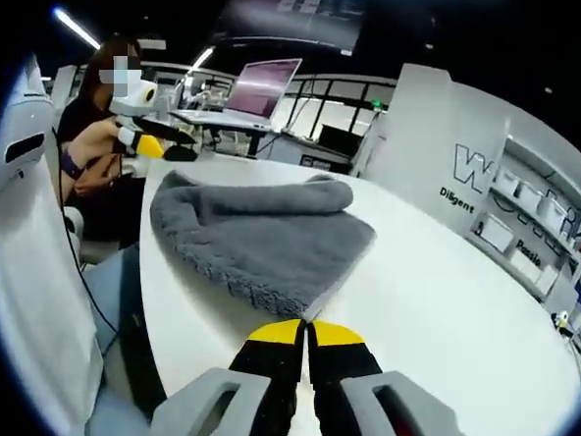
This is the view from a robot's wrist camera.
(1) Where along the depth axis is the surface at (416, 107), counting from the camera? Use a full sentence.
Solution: The camera is separated from the surface at (416, 107) by 224.0 cm.
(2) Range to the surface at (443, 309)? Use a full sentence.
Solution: The distance between the lens and the surface at (443, 309) is 23.5 cm.
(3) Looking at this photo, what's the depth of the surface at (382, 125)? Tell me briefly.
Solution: The surface at (382, 125) is at a depth of 246.4 cm.
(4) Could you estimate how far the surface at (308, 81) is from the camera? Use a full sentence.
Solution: Measured from the camera, the surface at (308, 81) is 470.4 cm away.
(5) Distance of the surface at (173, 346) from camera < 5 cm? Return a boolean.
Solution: false
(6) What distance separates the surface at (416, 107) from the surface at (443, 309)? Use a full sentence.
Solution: The actual distance between the surface at (416, 107) and the surface at (443, 309) is close to 305.3 cm.
